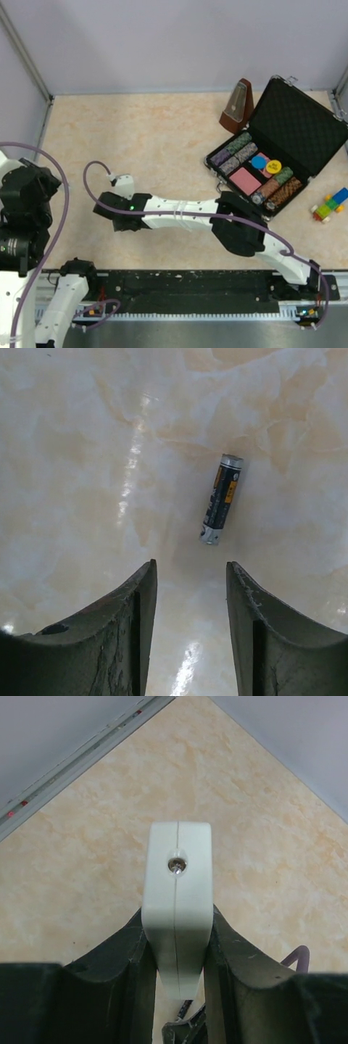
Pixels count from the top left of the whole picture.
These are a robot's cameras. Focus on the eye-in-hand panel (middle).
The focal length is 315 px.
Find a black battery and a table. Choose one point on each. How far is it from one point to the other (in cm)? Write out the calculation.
Black battery: at (221, 499), depth: about 14.2 cm
Table: at (23, 457), depth: about 16.6 cm
Gap in the image plane: about 10.7 cm
Depth gap = 16.6 - 14.2 = 2.4 cm
Distance = sqrt(gap in the image plane^2 + depth gap^2) = sqrt(10.7^2 + 2.4^2) = 11.0 cm
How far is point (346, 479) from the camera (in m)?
0.136
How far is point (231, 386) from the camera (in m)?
0.136
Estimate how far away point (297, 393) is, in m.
0.131
